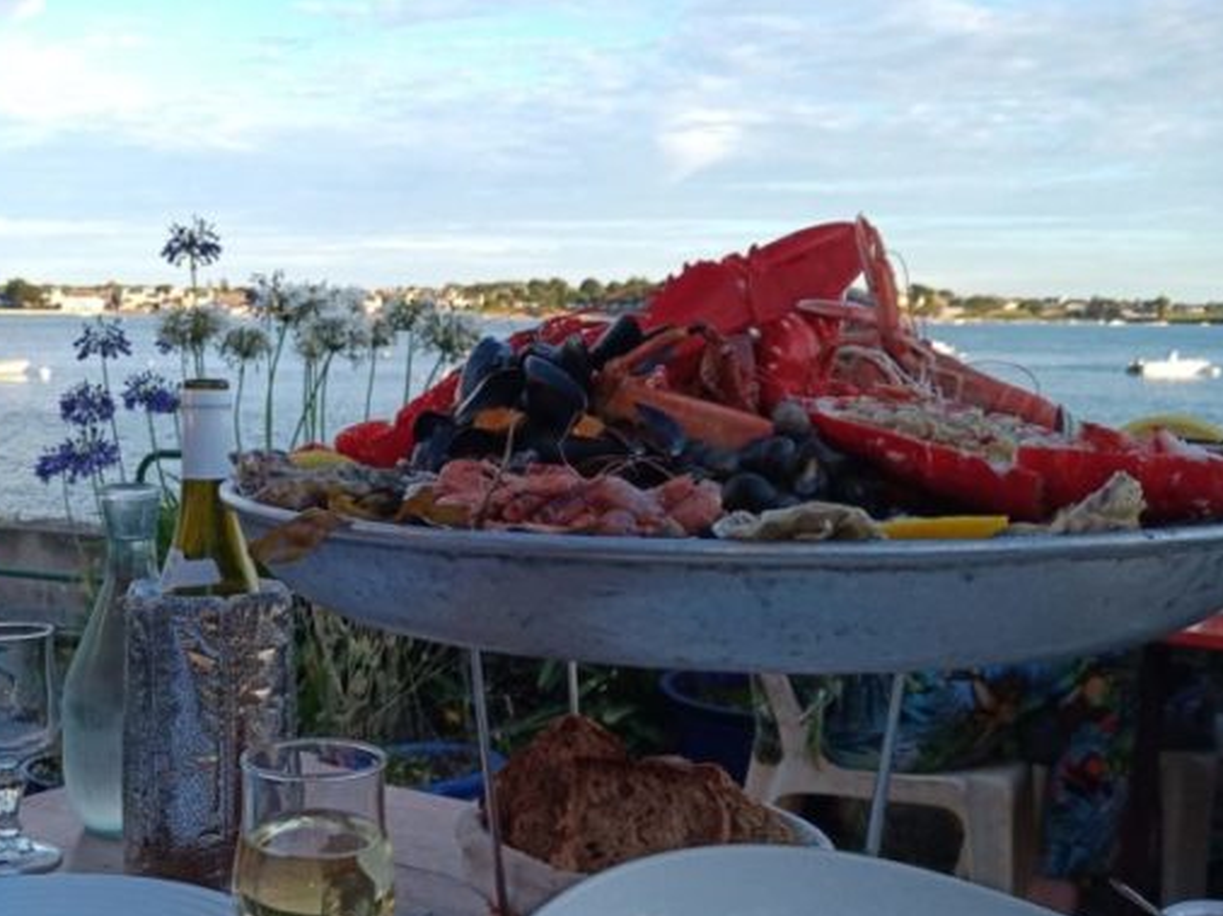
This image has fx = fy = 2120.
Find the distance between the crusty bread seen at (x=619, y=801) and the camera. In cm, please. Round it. Around 96 centimetres
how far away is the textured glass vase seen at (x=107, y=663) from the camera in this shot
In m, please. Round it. Around 1.20 metres
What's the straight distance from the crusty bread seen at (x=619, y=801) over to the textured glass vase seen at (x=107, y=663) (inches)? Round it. Around 14 inches
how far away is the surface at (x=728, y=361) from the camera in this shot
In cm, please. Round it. Around 95 centimetres
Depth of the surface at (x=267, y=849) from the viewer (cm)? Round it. Around 89 centimetres
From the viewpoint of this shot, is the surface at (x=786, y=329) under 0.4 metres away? Nope
